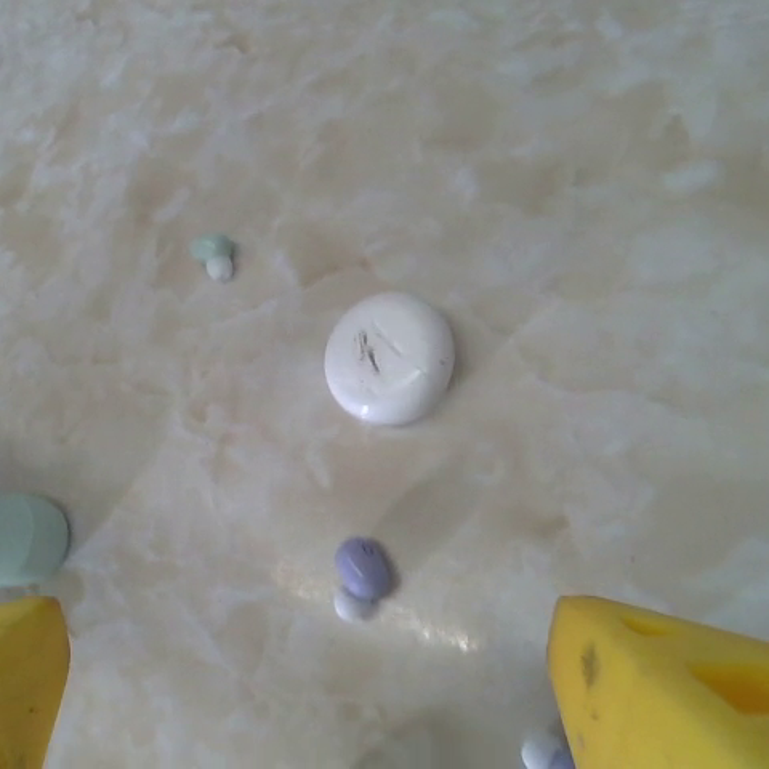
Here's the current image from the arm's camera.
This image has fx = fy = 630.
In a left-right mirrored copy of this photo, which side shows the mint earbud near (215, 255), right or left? Right.
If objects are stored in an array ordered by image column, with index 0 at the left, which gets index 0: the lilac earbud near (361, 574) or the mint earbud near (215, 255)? The mint earbud.
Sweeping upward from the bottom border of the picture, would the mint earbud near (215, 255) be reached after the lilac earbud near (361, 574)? Yes.
